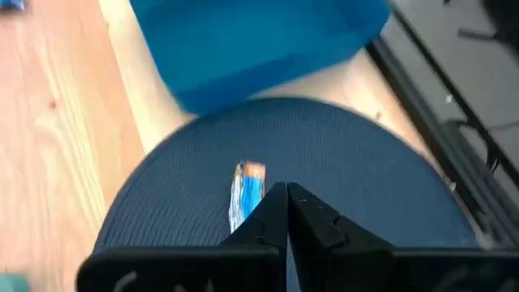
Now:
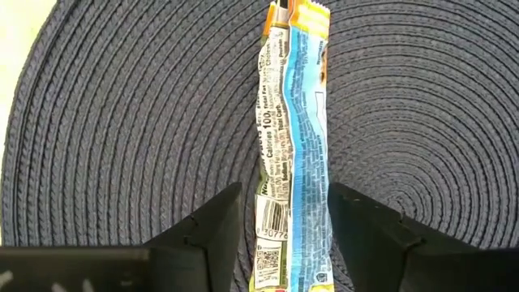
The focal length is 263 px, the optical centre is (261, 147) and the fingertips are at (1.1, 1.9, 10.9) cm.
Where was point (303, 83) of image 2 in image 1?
[253, 197]
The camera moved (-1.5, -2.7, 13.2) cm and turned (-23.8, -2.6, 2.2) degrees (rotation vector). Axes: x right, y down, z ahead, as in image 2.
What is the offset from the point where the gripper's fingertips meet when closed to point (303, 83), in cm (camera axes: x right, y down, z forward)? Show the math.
Same point in image 1: (253, 197)
Lens distortion: small
Corrected for the turn = (253, 197) rotated by (23.8, 2.6, -2.2) degrees = (265, 86)
Parallax in x = 265 - 303 = -38 px
Pixels from centre = 265 - 261 = 4 px
Depth = (focal length · move right - pixels from centre · move ahead) / parallax = (263 · (-1.5) - 4 · 13.2) / (-38) = (-394.5 - 52.8) / (-38) = -447.3 / (-38) = 11.8 cm
Right of the camera = (x - centre x) · depth / focal length = (303 - 261) · 11.8 / 263 = 1.9 cm
Down from the camera = (y - centre y) · depth / focal length = (83 - 147) · 11.8 / 263 = -2.9 cm
From the fingertips = (right, down, depth) - fingertips = (1.9, -2.9, 11.8) - (1.1, 1.9, 10.9) = (0.8, -4.8, 0.9) cm
Between the fingers? no
